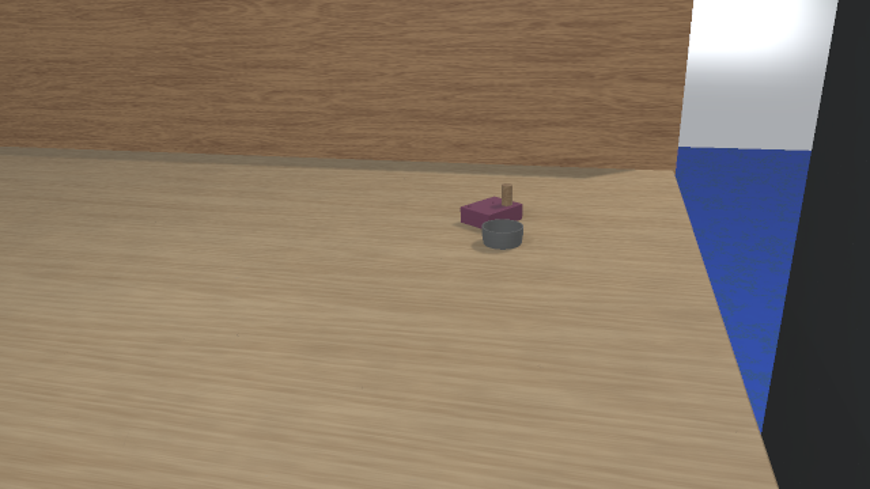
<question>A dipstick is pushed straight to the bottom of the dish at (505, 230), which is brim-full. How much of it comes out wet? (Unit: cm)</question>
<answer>1.9</answer>
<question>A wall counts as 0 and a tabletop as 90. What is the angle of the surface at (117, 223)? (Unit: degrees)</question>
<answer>90</answer>
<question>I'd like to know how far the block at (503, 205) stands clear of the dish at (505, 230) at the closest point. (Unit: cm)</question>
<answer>2.3</answer>
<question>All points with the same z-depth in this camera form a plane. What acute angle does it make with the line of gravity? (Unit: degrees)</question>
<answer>21</answer>
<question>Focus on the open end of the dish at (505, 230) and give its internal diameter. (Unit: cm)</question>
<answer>5.6</answer>
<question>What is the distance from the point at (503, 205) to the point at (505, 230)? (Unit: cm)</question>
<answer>7.0</answer>
